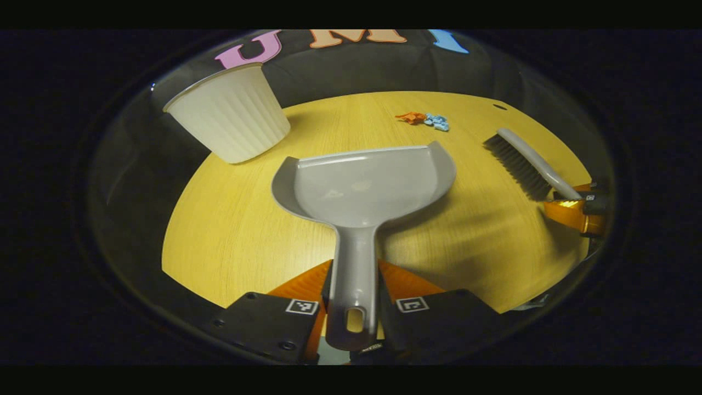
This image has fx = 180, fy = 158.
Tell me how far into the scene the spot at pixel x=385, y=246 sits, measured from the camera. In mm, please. 165 mm.
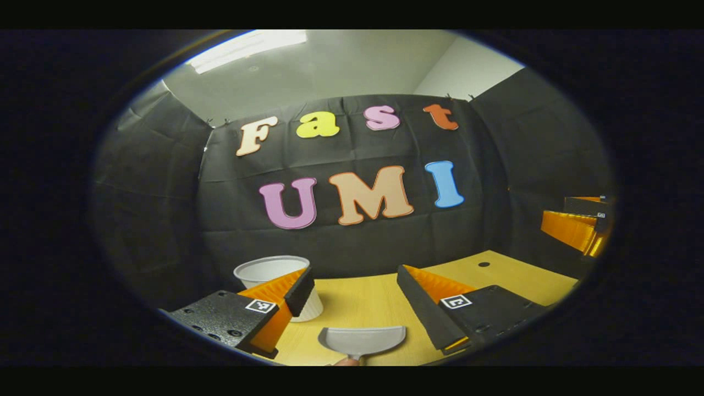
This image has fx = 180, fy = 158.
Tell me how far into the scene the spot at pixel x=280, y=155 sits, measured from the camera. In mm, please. 609 mm.
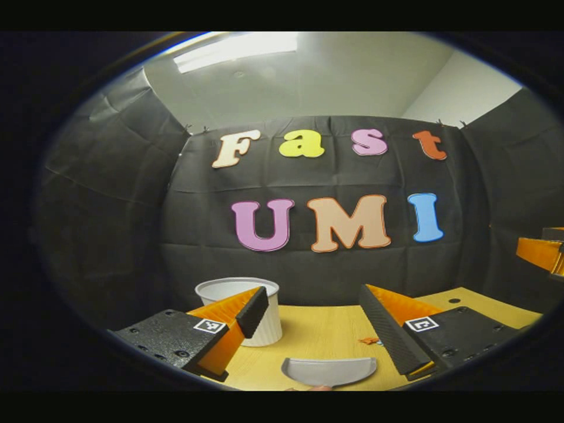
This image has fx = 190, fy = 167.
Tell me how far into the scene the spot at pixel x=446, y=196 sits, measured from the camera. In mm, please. 522 mm.
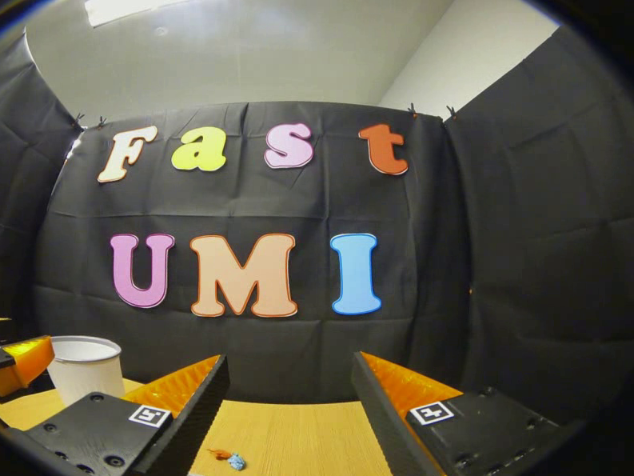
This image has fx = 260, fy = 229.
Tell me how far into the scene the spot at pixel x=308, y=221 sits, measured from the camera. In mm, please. 872 mm.
